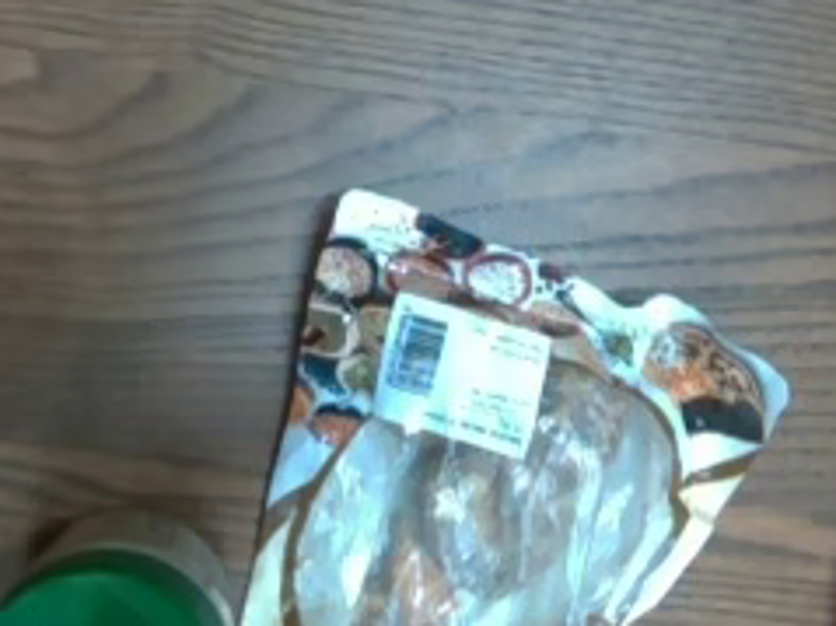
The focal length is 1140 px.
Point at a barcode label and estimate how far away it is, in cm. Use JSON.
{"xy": [470, 361], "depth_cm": 34.0}
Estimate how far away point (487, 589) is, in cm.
35.2
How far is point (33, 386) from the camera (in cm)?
35.8
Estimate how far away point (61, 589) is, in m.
0.278
